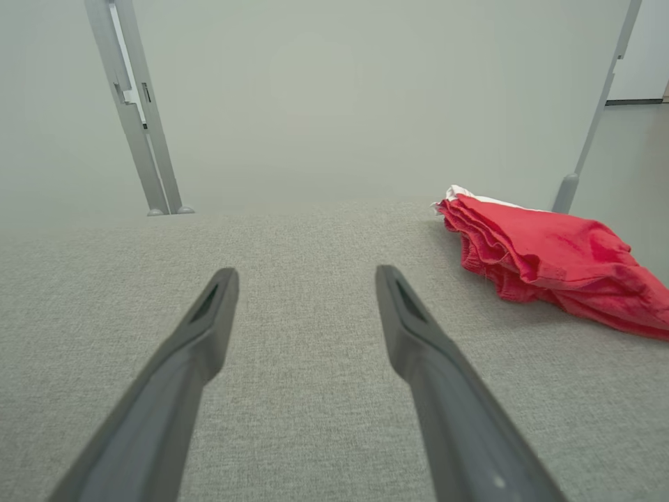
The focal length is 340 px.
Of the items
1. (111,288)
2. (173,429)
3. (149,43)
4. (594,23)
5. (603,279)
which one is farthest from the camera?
(594,23)

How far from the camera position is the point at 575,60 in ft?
2.476

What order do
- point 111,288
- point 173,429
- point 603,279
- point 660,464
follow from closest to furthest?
point 173,429 → point 660,464 → point 603,279 → point 111,288

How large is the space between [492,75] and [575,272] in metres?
0.648

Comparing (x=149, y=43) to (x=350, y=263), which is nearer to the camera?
(x=350, y=263)

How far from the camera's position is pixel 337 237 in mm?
369

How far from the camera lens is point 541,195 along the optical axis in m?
0.930

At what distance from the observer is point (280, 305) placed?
27.4 cm

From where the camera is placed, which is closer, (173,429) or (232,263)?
(173,429)

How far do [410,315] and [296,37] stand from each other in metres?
0.692

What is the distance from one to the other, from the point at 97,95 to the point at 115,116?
1.82 inches

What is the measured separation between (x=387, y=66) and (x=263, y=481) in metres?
0.726

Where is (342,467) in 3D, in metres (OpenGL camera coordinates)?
(0.004, -0.112, -0.179)

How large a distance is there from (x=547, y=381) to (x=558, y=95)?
78.7 cm

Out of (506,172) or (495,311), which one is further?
(506,172)

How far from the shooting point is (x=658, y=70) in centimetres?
257.6

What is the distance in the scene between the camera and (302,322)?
0.259 meters

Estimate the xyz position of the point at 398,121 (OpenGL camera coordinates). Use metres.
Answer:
(0.137, 0.278, -0.757)

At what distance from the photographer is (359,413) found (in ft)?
0.666

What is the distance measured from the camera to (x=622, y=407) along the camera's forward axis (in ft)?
0.713

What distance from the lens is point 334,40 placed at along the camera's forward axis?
2.133ft

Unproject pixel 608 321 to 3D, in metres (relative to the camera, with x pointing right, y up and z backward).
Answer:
(0.197, -0.051, -0.267)

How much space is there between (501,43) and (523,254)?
0.658m
